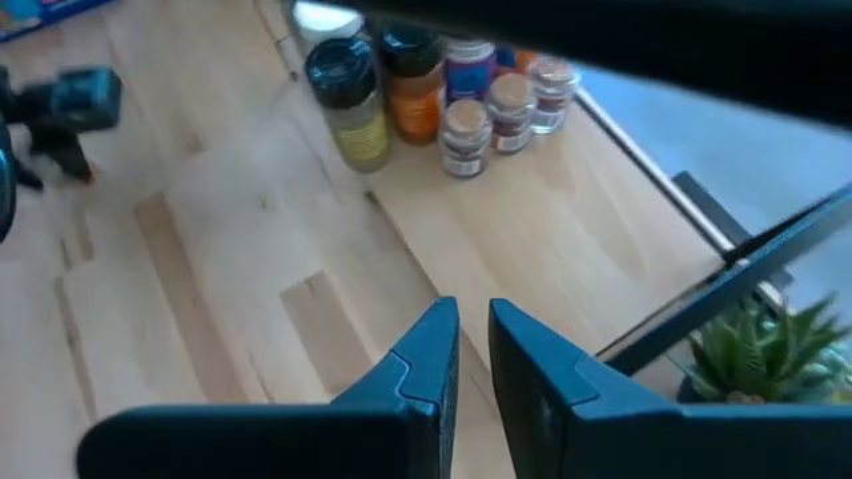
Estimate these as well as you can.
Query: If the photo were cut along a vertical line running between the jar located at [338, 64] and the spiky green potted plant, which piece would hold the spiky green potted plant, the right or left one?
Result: right
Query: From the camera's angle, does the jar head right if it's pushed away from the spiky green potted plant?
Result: no
